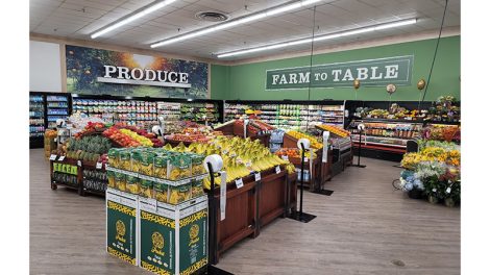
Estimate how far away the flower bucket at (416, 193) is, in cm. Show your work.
Edges: (407, 193), (423, 194)
Real size ≈ 31.2 cm
Size in pixels = √((423 - 407)² + (194 - 193)²) = 16 px
Focal length ≈ 300 px
Distance = focal length × real size / size in pixels = 300 × 31.2 / 16 = 585.0 cm
